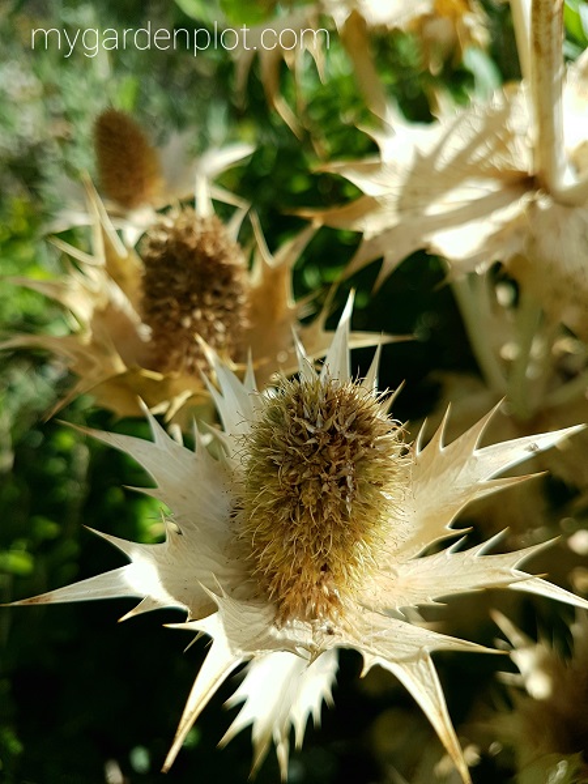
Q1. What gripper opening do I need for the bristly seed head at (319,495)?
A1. 2.2 cm.

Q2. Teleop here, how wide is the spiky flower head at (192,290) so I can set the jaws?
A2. 1.8 cm.

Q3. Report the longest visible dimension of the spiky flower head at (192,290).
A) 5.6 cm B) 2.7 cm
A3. B) 2.7 cm

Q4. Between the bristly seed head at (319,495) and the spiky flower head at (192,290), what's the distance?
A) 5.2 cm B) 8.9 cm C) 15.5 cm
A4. A) 5.2 cm

